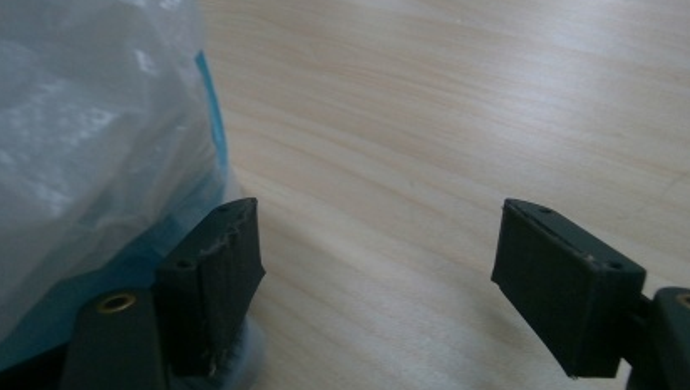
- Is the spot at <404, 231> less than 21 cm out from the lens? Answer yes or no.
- Yes
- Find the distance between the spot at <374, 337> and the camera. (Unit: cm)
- Its depth is about 11.5 cm.
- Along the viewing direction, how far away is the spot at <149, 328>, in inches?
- About 2.2 in.
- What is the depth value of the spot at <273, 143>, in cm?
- Approximately 16.7 cm.
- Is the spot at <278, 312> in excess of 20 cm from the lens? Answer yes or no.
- No
